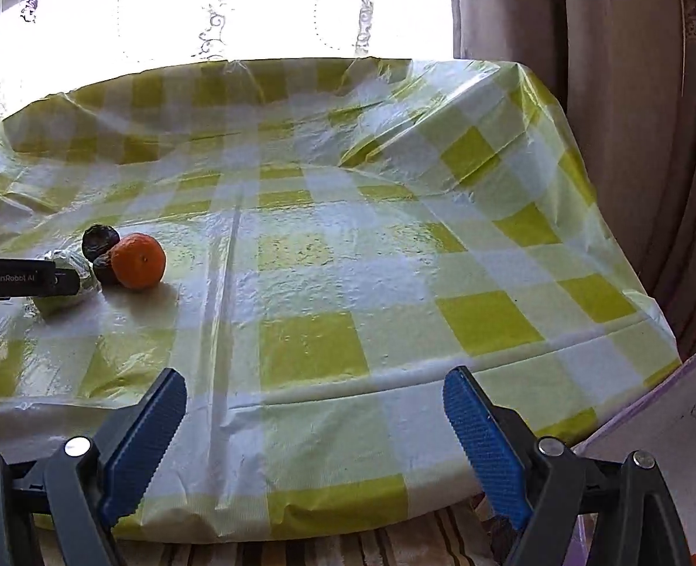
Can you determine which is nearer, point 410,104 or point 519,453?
point 519,453

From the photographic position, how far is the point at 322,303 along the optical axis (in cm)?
23.4

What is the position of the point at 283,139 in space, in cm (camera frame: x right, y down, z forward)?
(-9.8, -22.2, 52.0)

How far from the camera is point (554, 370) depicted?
183 millimetres

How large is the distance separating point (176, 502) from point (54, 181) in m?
0.547

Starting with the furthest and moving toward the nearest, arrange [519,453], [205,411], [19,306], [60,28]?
[60,28] → [19,306] → [205,411] → [519,453]

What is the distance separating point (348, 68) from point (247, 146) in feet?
0.808

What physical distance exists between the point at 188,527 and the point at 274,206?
1.020 feet

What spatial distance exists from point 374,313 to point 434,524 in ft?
0.428

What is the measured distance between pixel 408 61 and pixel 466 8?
0.189m

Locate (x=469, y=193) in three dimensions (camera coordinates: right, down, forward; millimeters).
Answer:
(137, -99, 381)

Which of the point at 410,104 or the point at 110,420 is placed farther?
the point at 410,104

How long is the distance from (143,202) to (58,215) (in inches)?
5.73

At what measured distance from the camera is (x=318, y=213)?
34.9cm

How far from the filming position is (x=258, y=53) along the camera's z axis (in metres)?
0.541

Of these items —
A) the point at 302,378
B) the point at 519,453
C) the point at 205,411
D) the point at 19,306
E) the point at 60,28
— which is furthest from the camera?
the point at 60,28

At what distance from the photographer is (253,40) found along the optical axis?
1.727 ft

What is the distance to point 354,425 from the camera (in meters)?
0.158

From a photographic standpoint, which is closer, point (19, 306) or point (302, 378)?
point (302, 378)

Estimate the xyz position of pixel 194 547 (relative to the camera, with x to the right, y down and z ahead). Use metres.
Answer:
(-0.062, 0.114, 0.113)

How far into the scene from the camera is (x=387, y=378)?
0.182 m

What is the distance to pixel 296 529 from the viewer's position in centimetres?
12.0

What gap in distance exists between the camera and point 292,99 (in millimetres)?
569
